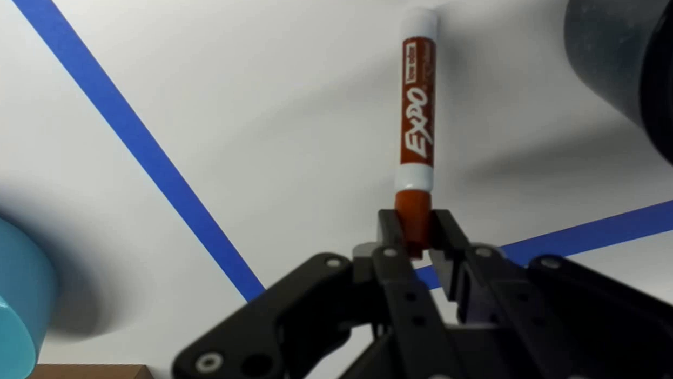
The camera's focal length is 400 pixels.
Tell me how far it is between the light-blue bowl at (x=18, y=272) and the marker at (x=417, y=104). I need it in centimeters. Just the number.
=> 32.0
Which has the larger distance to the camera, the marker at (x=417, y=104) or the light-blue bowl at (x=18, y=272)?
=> light-blue bowl
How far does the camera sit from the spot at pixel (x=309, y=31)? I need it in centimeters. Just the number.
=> 22.4
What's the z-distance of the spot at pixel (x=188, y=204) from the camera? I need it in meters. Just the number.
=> 0.299
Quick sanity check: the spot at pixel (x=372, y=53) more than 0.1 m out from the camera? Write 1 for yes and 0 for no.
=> 1
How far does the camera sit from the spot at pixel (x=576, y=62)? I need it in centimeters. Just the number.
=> 20.4
